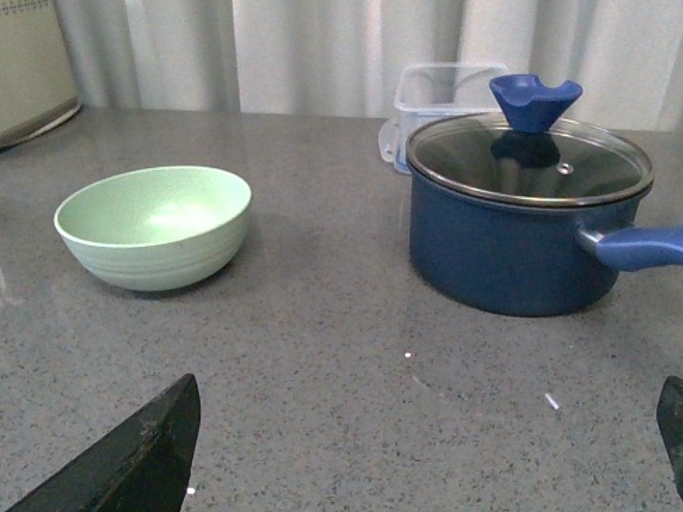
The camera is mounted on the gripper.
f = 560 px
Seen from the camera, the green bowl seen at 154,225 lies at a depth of 18.6 inches.
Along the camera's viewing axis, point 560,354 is 13.5 inches out.
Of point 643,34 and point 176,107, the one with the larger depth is point 176,107.
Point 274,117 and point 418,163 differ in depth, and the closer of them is point 418,163.
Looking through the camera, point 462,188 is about 13.6 inches away.
